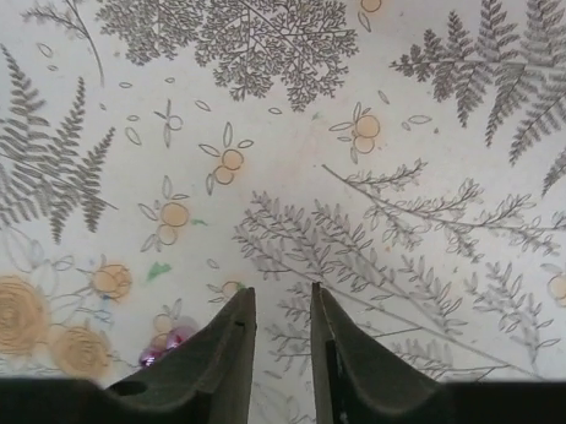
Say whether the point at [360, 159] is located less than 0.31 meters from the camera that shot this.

Yes.

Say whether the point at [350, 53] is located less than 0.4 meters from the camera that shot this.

Yes.

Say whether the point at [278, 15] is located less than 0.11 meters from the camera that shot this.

No.

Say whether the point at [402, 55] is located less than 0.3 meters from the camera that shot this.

Yes.

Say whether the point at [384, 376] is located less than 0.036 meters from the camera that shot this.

No.

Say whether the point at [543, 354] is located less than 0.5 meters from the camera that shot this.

Yes.

